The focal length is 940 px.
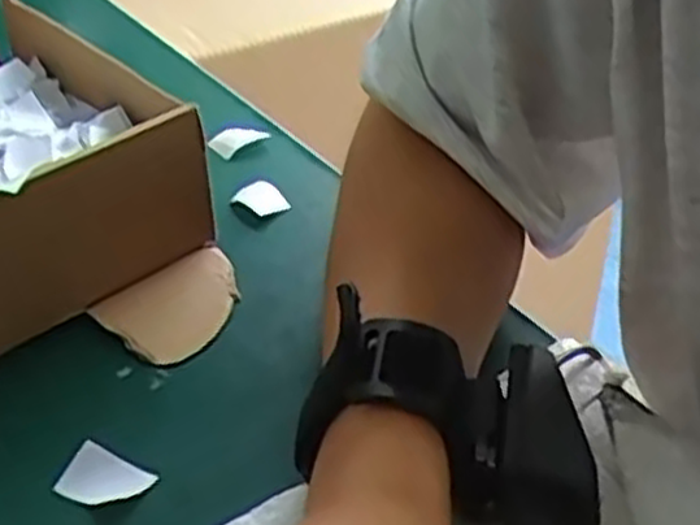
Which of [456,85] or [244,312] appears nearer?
[456,85]

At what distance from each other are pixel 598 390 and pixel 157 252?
21.9 cm

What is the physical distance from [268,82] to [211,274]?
398mm

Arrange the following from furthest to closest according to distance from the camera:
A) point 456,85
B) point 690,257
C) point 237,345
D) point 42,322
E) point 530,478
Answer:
point 42,322, point 237,345, point 456,85, point 690,257, point 530,478

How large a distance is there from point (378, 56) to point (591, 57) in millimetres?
105

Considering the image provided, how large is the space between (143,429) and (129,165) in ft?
0.359

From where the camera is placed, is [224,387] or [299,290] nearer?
[224,387]

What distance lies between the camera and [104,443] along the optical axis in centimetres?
33.9

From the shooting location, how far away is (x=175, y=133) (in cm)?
39.8

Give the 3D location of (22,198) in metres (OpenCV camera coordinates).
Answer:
(-0.121, -0.024, 0.352)

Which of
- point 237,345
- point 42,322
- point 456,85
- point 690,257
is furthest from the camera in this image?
point 42,322

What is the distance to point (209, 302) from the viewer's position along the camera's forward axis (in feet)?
1.328

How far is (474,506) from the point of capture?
287mm

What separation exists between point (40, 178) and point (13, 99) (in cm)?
12.5

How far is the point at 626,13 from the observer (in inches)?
10.65

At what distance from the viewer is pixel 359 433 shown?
10.92 inches

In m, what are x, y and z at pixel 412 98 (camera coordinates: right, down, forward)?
(0.024, -0.063, 0.358)

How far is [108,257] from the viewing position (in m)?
0.429

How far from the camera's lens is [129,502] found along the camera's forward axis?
0.324 metres

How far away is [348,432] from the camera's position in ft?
0.927

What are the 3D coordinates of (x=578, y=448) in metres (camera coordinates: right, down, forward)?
(0.070, 0.057, 0.283)

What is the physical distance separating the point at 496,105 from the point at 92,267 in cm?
20.4

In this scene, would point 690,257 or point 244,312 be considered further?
point 244,312
